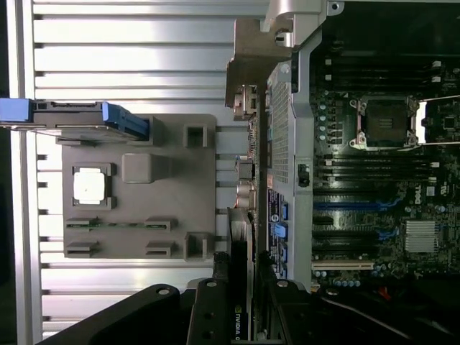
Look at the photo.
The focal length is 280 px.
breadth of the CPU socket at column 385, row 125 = 8.3 centimetres
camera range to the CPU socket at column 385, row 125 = 39.1 centimetres
